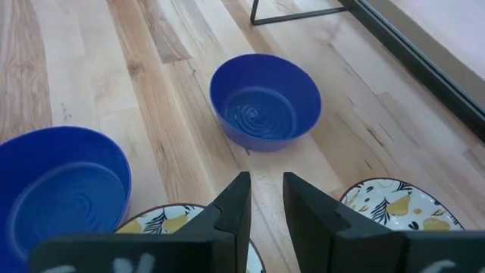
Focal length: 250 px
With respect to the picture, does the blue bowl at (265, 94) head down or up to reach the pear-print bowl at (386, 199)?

Down

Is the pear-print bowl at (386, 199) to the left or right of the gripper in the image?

Right

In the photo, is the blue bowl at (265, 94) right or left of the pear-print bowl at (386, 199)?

Left

